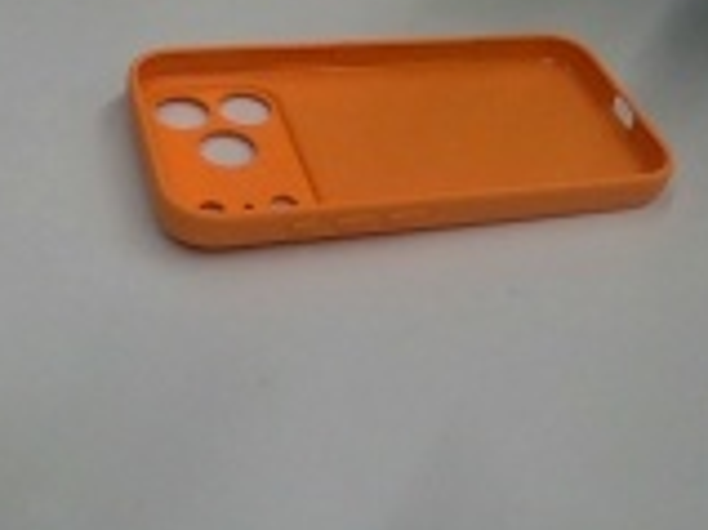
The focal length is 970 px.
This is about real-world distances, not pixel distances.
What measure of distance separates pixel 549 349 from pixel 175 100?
0.442ft

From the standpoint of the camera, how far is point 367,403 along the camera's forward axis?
229mm

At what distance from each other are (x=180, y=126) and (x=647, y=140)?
144 millimetres

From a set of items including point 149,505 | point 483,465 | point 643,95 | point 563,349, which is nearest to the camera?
point 149,505

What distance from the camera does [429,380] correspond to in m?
0.237

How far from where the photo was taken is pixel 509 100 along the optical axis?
0.321m

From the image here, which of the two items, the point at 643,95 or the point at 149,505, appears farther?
the point at 643,95

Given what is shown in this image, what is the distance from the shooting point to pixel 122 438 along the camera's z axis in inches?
8.34

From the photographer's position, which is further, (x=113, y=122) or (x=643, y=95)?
(x=643, y=95)

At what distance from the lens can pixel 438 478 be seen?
0.218 meters

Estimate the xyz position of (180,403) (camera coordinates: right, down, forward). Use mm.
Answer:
(-40, 32, 221)

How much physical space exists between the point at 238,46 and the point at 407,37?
5.6 cm

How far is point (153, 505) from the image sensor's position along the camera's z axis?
201mm

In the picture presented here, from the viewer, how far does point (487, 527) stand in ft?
0.694

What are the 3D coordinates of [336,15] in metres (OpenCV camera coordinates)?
(-0.007, -0.087, 0.344)

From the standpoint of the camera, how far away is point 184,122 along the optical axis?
28.9 centimetres

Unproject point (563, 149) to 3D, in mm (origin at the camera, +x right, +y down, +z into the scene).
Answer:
(64, -36, 307)

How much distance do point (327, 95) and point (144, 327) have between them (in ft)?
0.358

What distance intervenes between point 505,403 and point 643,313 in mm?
54

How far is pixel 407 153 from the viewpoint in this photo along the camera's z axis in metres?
0.294

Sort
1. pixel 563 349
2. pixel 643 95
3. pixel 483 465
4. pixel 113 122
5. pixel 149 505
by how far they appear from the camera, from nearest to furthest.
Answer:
1. pixel 149 505
2. pixel 483 465
3. pixel 563 349
4. pixel 113 122
5. pixel 643 95

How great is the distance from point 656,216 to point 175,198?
0.467 ft

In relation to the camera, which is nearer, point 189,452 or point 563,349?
point 189,452
